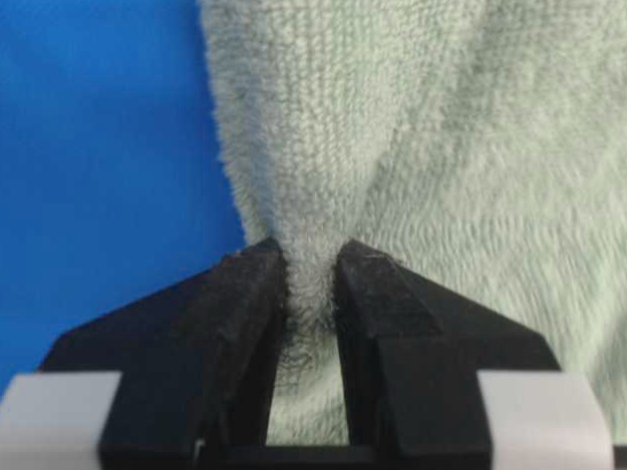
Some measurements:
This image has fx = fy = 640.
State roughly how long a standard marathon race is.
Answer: About 42.2 kilometres
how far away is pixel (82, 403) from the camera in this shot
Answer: 7.4 cm
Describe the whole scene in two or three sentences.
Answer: A black two-fingered gripper is pinching a fold of pale grey-green, fuzzy cloth that looks like a towel. The cloth spreads over the right side of the view, and a plain blue surface shows on the left. The picture is a blurry close-up.
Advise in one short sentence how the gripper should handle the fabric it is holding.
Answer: Keep a firm pinch on the folded edge and move slowly so the cloth doesn't slip or snag.
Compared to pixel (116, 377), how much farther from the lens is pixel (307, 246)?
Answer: 5.0 cm
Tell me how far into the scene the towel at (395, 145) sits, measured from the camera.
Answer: 14.0 cm
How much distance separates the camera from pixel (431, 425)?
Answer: 7.2 cm
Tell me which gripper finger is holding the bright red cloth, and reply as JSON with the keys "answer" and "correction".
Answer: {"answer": "both fingers are pinching the cloth between them", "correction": "the cloth is pale grey-green, not bright red"}
